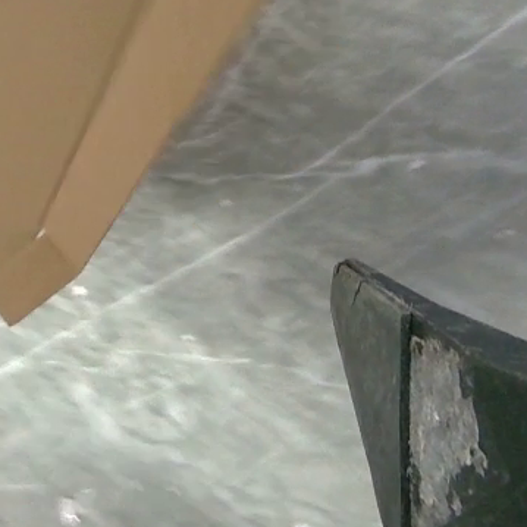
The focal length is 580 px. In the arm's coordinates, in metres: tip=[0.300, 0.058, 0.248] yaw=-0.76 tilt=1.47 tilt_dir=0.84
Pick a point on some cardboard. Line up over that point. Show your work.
Cardboard: pixel (27, 12)
Spot straight below the gripper: (301, 439)
Offset right in the image ≈ -0.048 m
Offset up in the image ≈ 0.094 m
Image right, in the arm's axes = (cos(yaw), sin(yaw)) = (cos(-0.76), sin(-0.76)) = (0.725, -0.689)
Image up, in the arm's axes = (-sin(yaw), cos(yaw)) = (0.689, 0.725)
Move = offset right × image right + offset up × image up = -0.048 × (0.725, -0.689) + 0.094 × (0.689, 0.725) = (0.030, 0.101) m
New position = tip + move = (0.300, 0.058) + (0.030, 0.101) = (0.330, 0.159) m
Distance to move = √(0.030² + 0.101²) = 0.105 m
Lined up before moving (within 0.02 m)? 0.105 ≥ 0.02, so no
